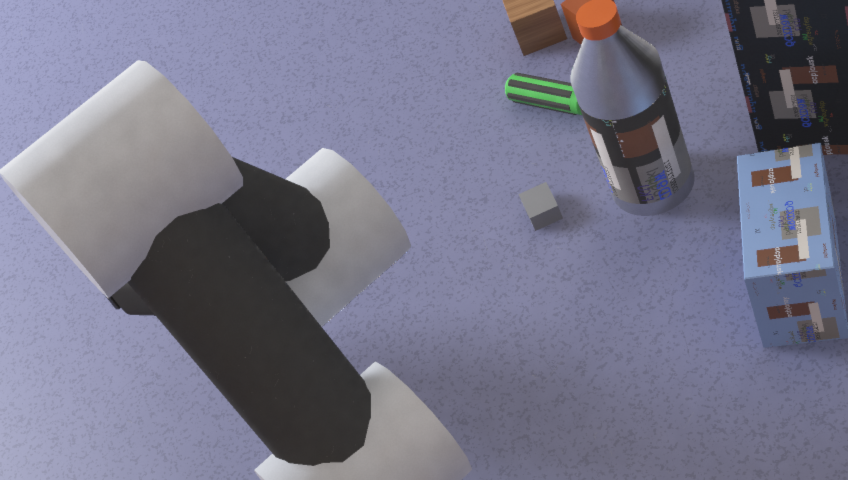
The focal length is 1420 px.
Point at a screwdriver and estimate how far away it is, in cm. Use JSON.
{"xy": [542, 93], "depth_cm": 123.0}
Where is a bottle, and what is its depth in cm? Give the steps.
Pixel: (630, 114)
Endpoints: (584, 120), (669, 92)
Size in the image = √((669 - 584)² + (120 - 92)²) = 89 px
Actual size ≈ 6.6 cm
Depth = focal length × actual size / size in the image = 1420 × 6.6 / 89 = 105.3 cm
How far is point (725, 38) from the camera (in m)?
1.229
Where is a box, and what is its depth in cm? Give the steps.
Pixel: (791, 246)
Endpoints: (778, 149), (800, 343)
Size in the image = √((800 - 778)² + (343 - 149)²) = 195 px
Actual size ≈ 13.9 cm
Depth = focal length × actual size / size in the image = 1420 × 13.9 / 195 = 101.2 cm
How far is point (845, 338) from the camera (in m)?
1.000
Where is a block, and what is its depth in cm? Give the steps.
Pixel: (540, 206)
Endpoints: (532, 188), (549, 224)
Size in the image = √((549 - 532)² + (224 - 188)²) = 40 px
Actual size ≈ 3.3 cm
Depth = focal length × actual size / size in the image = 1420 × 3.3 / 40 = 117.2 cm
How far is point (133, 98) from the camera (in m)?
0.749
